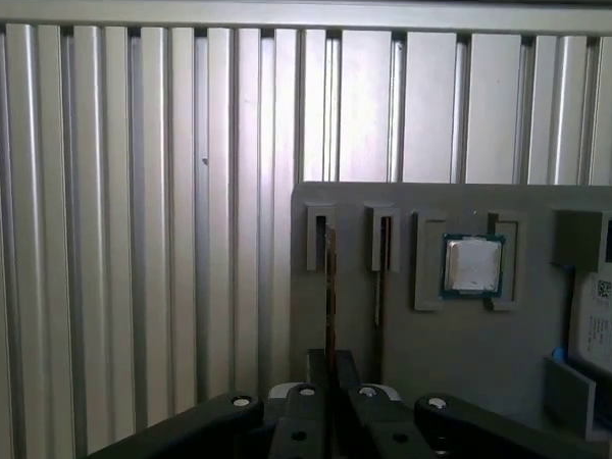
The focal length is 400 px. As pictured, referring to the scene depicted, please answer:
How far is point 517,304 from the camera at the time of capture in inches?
9.41

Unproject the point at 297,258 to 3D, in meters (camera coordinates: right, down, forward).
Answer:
(-0.005, 0.018, 0.246)

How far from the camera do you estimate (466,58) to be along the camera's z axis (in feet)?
0.814

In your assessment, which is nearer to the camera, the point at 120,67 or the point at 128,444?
the point at 128,444

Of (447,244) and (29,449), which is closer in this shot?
(447,244)

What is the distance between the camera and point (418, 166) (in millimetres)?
249

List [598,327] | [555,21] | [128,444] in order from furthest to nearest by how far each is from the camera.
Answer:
1. [555,21]
2. [598,327]
3. [128,444]

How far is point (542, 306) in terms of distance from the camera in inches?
9.80

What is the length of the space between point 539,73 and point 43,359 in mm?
358

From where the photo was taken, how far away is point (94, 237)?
0.247 metres

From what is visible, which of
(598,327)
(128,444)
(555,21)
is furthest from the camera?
(555,21)

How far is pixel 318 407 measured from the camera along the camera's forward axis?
0.107 metres

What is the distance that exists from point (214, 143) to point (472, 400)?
22.7 centimetres

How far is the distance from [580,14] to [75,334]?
1.210 ft

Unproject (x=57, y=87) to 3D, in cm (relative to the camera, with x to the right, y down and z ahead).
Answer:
(-15.0, -8.6, 24.1)

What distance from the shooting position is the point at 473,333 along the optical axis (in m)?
0.249

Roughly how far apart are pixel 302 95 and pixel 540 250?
17.3cm

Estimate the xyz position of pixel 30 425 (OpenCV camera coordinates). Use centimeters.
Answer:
(-17.9, 12.7, 25.3)

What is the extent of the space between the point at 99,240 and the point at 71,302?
44mm

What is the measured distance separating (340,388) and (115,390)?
0.194 metres

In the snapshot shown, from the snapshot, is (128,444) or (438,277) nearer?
(128,444)

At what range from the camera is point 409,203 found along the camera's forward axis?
0.241 metres

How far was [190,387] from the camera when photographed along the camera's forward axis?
25.4cm
